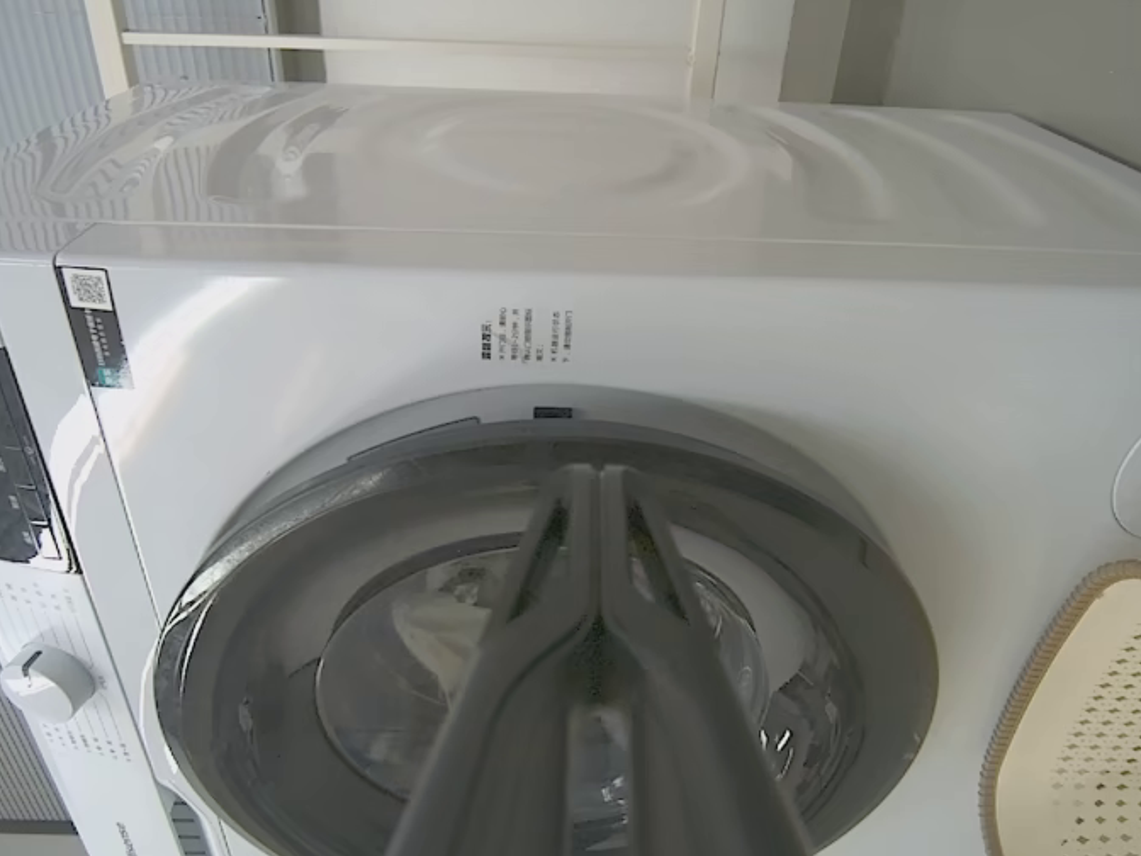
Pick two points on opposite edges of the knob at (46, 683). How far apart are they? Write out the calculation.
Real span ≈ 5.1 cm
Edge pixels: (16, 653), (74, 711)
Span in the image = sqrt((74 - 16)^2 + (711 - 653)^2) = 82 px
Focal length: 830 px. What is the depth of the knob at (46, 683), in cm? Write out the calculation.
Distance = focal length * real span / span in the image = 830 * 5.1 / 82 = 51.6 cm
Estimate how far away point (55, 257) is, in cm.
38.1
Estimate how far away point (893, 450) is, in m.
0.440
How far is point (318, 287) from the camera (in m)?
0.386
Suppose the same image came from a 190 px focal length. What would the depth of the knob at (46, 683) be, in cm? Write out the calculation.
Distance = focal length * real span / span in the image = 190 * 5.1 / 82 = 11.8 cm
